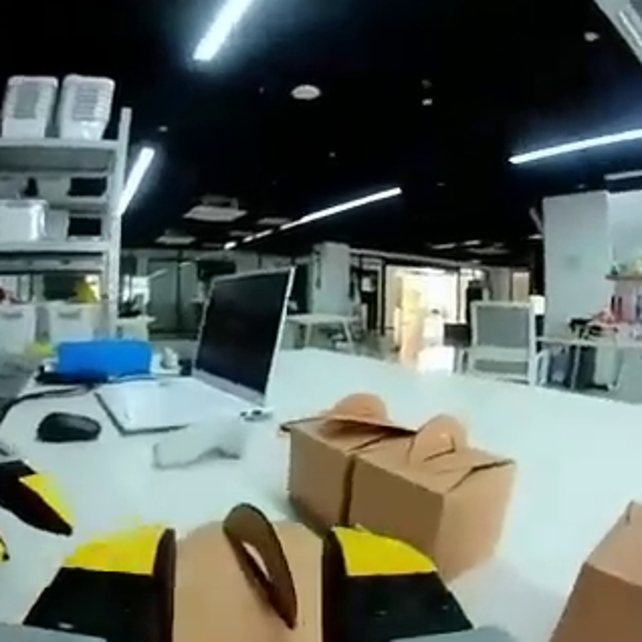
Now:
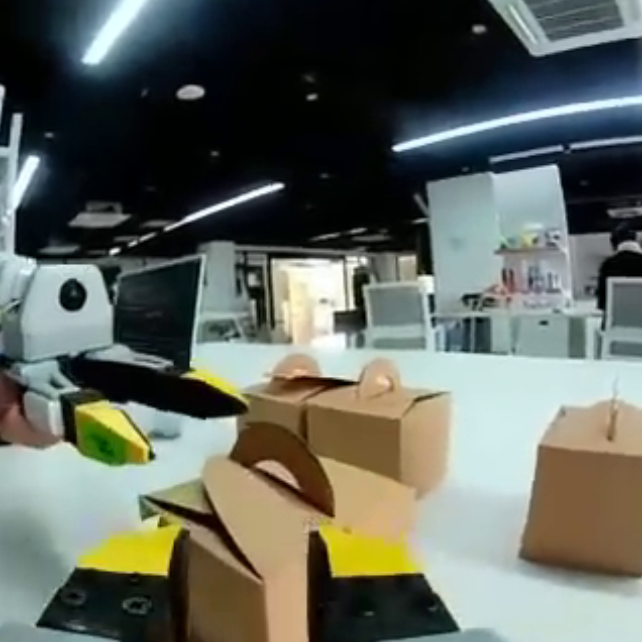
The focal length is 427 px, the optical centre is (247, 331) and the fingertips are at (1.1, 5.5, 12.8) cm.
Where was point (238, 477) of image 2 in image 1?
[219, 561]
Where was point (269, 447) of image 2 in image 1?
[251, 533]
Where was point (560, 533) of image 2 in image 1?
out of view
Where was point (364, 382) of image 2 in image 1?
[422, 440]
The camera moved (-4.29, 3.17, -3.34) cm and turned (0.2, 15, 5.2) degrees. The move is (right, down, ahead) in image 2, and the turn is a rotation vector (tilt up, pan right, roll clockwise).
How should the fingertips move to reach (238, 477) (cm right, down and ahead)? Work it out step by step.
Same point in image 1: (219, 561)
Lens distortion: significant, but it mostly cancels in the depth
Corrected for the turn = (219, 561) rotated by (-0.2, -15, -5.2) degrees = (125, 581)
Disparity in x = 125 - 238 = -113 px
Pixels from centre = 125 - 247 = -122 px
Depth = (focal length * move right - pixels from centre * move ahead) / disparity = (427 * (-4.29) - (-122) * (-3.34)) / (-113) = (-1831.83 - 407.48) / (-113) = -2239.31 / (-113) = 19.8 cm
Right of the camera: about -0.4 cm
Down from the camera: about 7.1 cm
From the fingertips = (right, down, depth) - fingertips = (-0.4, 7.1, 19.8) - (1.1, 5.5, 12.8) = (-1.5, 1.6, 7.0) cm
Between the fingers? no
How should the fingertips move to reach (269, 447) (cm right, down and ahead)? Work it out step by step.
Same point in image 1: (251, 533)
Lens distortion: significant, but it mostly cancels in the depth
Corrected for the turn = (251, 533) rotated by (-0.2, -15, -5.2) degrees = (156, 544)
Disparity in x = 156 - 269 = -113 px
Pixels from centre = 156 - 247 = -91 px
Depth = (focal length * move right - pixels from centre * move ahead) / disparity = (427 * (-4.29) - (-91) * (-3.34)) / (-113) = (-1831.83 - 303.94) / (-113) = -2135.77 / (-113) = 18.9 cm
Right of the camera = (x - centre x) * depth / focal length = (269 - 247) * 18.9 / 427 = 1.0 cm
Down from the camera = (y - centre y) * depth / focal length = (447 - 331) * 18.9 / 427 = 5.1 cm
From the fingertips = (right, down, depth) - fingertips = (1.0, 5.1, 18.9) - (1.1, 5.5, 12.8) = (-0.1, -0.4, 6.1) cm
Between the fingers? no
